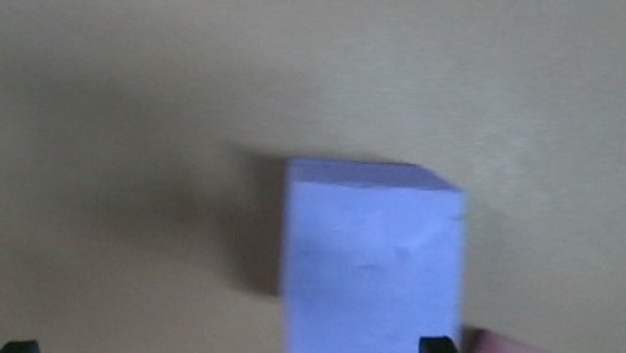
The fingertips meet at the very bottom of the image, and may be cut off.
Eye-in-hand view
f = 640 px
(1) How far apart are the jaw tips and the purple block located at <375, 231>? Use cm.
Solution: 7.1cm
